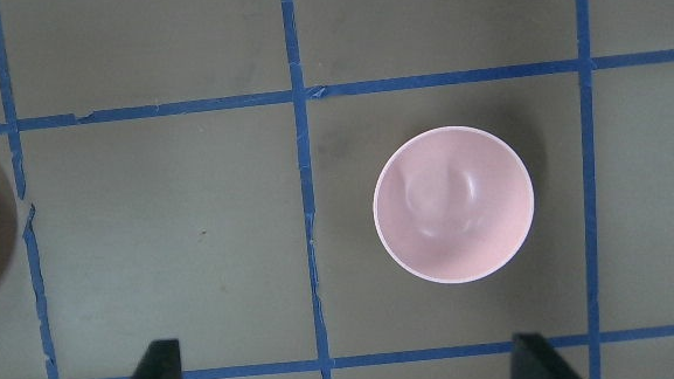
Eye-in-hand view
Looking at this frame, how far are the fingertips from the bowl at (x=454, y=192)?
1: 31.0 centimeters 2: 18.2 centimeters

1: 31.0 centimeters

